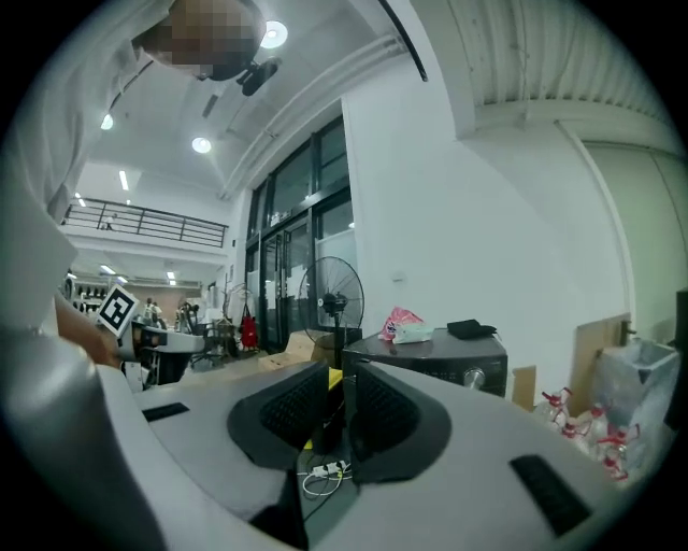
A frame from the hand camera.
farther item, the point at column 339, row 270 vs the point at column 296, row 238 - The point at column 296, row 238.
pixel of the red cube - Can't see any red cube.
the point at column 235, row 209 observed depth - 4.49 m.
